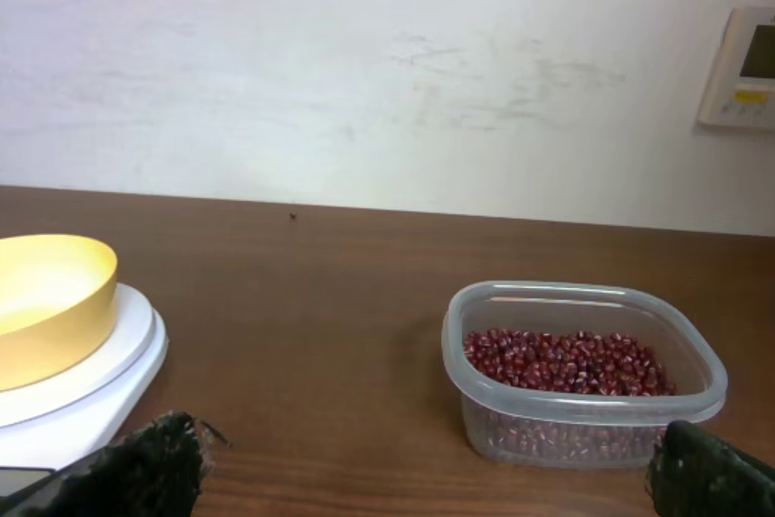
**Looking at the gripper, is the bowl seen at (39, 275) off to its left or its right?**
left

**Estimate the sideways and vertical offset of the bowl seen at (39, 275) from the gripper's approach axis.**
10.9 in to the left; 2.9 in down

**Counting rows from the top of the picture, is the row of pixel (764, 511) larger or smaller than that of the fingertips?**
larger

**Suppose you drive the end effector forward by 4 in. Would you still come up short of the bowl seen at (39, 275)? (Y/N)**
Y

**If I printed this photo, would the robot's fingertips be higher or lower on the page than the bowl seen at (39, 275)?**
lower

